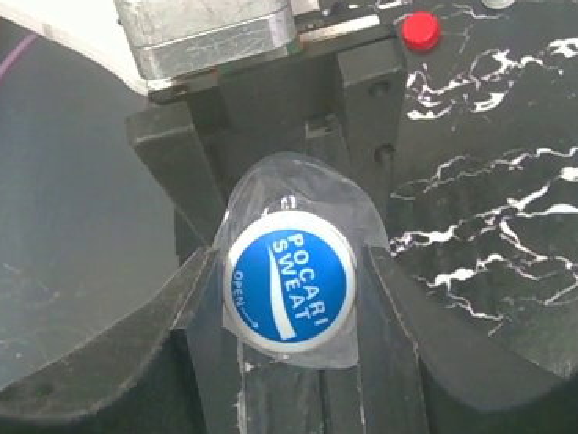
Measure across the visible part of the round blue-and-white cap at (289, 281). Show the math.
Physical size: about 2.9 cm
Edge pixels: (289, 211), (289, 353)
Size in pixels = 353 - 211 = 142 px
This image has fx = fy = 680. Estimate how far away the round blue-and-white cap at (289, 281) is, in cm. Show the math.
Distance = focal length * physical size / size in pixels = 680 * 2.9 / 142 = 13.9 cm
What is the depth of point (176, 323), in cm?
9.5
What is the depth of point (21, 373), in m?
0.620
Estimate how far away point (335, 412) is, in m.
0.513
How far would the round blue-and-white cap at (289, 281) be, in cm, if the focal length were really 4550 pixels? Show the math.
Distance = focal length * physical size / size in pixels = 4550 * 2.9 / 142 = 92.9 cm
